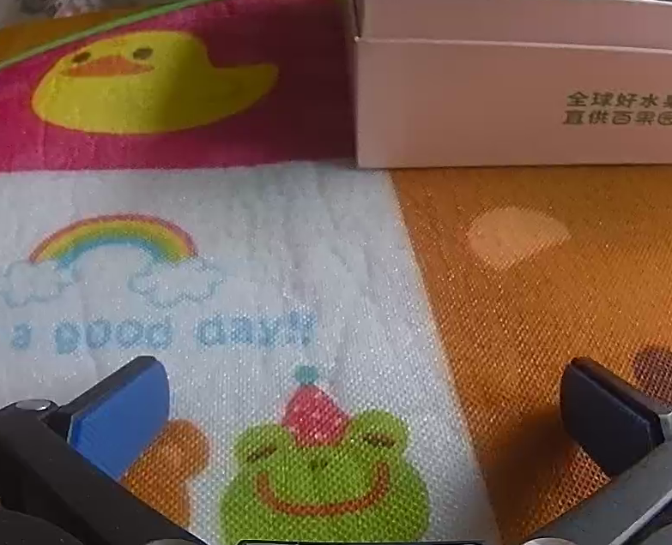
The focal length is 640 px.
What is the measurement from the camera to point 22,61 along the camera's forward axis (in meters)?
0.318

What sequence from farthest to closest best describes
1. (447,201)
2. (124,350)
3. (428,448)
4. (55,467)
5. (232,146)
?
(232,146) → (447,201) → (124,350) → (428,448) → (55,467)

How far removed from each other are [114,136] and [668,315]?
0.710 ft

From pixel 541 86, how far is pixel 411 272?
0.081 metres

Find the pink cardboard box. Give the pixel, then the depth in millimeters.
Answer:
(582, 77), 204 millimeters

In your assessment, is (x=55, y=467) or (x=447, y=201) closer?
(x=55, y=467)

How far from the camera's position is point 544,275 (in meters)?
0.188

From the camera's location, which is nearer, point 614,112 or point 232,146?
point 614,112

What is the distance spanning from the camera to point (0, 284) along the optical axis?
0.182 meters

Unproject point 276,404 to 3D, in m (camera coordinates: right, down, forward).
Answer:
(-0.015, 0.033, 0.157)

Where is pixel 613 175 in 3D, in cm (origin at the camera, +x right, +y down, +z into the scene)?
(10.6, -3.6, 22.7)

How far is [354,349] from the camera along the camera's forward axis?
170mm

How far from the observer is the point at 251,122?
262 millimetres

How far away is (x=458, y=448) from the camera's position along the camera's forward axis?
0.146m

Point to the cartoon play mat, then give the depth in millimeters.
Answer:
[221, 266], 194 millimeters

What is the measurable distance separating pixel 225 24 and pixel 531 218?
0.224 meters

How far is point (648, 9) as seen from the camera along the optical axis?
0.187 m

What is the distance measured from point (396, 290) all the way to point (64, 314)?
9.8 centimetres

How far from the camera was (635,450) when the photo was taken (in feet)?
0.326
